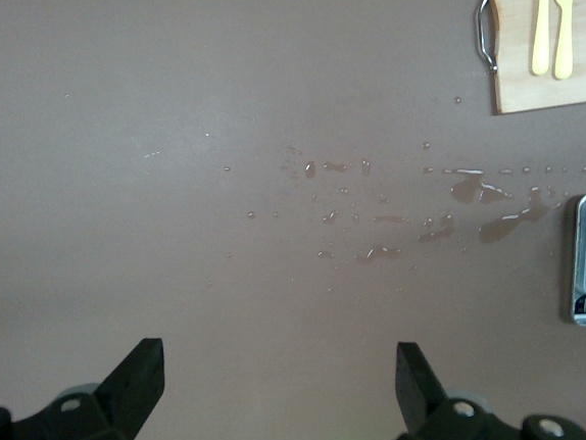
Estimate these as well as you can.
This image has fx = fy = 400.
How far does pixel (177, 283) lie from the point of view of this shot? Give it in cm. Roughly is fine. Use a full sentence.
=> Along the camera's viewing axis, pixel (177, 283) is 65 cm out.
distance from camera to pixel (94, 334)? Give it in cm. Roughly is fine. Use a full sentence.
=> The distance from the camera to pixel (94, 334) is 67 cm.
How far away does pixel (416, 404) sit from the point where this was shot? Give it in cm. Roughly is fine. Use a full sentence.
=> The z-distance from the camera to pixel (416, 404) is 12 cm.
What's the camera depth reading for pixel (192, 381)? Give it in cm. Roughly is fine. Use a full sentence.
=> The image puts pixel (192, 381) at a depth of 68 cm.
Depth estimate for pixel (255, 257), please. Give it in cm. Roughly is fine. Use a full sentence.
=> The range from the camera to pixel (255, 257) is 63 cm.
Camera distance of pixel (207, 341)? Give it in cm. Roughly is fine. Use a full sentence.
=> The depth of pixel (207, 341) is 66 cm.
